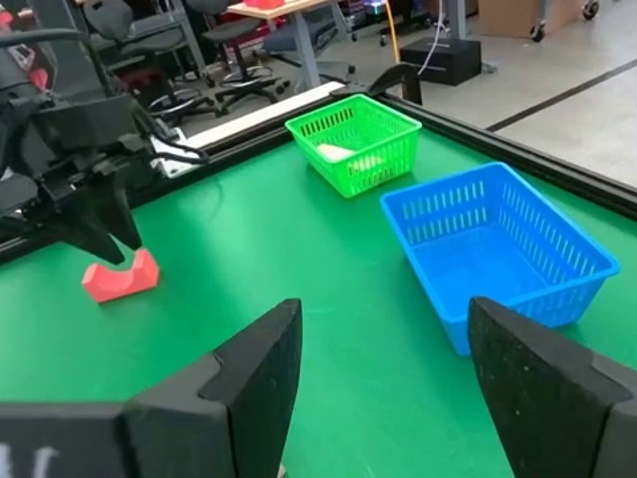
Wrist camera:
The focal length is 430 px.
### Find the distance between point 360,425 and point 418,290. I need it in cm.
That's roughly 12.3 centimetres.

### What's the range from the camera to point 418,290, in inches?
Maybe 13.6 inches.

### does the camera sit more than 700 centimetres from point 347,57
No

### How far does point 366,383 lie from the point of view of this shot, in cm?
That's 29.1 centimetres.

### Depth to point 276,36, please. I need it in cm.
Somewhere near 312.0 centimetres.

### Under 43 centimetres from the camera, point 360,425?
Yes

